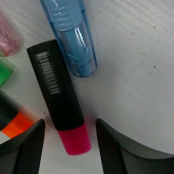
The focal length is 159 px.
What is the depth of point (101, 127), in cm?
12.4
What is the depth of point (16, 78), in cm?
13.5
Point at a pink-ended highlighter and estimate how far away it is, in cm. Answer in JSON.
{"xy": [60, 94], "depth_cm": 12.4}
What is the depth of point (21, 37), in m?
0.118
